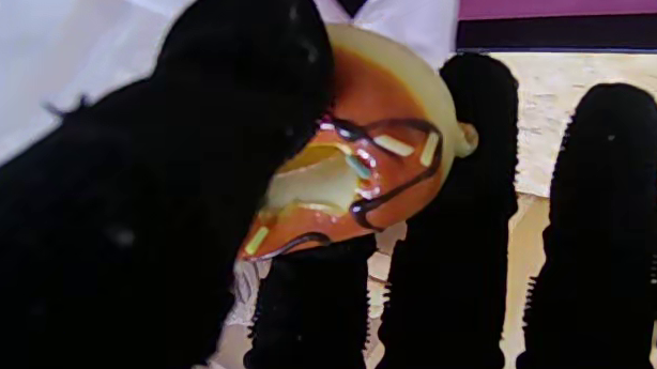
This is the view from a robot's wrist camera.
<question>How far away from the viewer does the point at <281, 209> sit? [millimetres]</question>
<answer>108 millimeters</answer>
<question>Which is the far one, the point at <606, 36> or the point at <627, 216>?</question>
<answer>the point at <606, 36></answer>
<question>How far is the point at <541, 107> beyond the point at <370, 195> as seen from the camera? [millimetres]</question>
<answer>244 millimeters</answer>
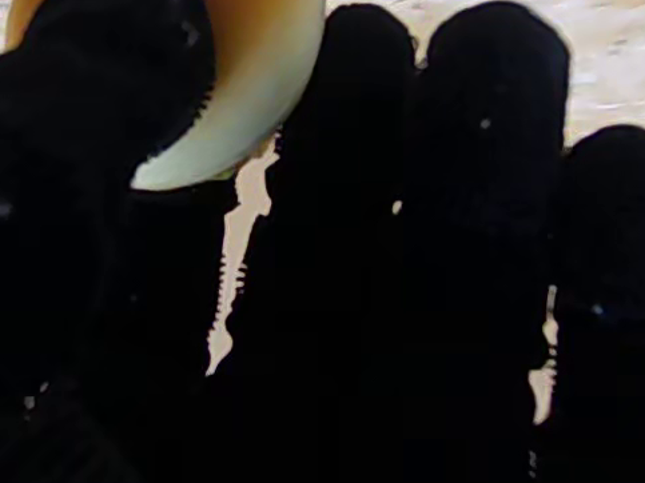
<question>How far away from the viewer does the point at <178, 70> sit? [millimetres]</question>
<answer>84 millimeters</answer>
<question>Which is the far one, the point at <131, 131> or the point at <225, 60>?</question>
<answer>the point at <225, 60></answer>
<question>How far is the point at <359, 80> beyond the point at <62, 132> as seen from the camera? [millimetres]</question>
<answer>52 millimeters</answer>
